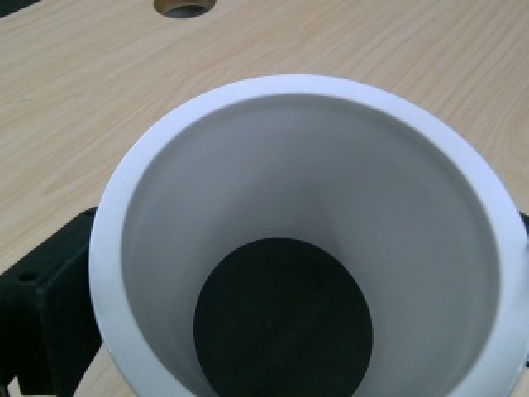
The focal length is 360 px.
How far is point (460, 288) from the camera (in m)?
0.075
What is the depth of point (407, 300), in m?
0.093
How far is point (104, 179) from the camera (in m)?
0.192
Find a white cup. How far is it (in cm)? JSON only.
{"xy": [389, 171], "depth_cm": 8.9}
